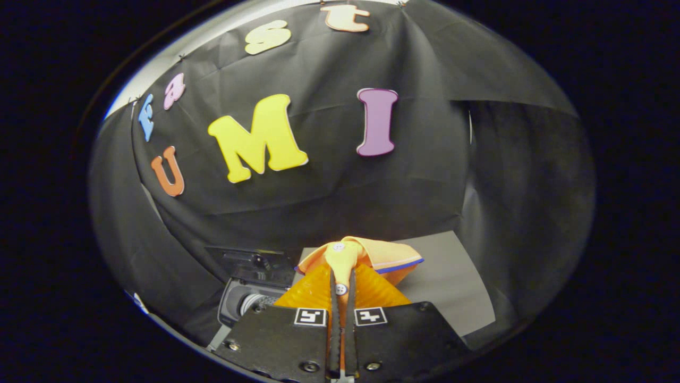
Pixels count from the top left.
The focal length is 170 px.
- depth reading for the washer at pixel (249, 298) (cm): 47.7
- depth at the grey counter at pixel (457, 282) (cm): 22.6
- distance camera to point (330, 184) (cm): 66.2
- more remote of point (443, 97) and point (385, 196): point (385, 196)
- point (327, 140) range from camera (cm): 56.6
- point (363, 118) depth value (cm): 53.2
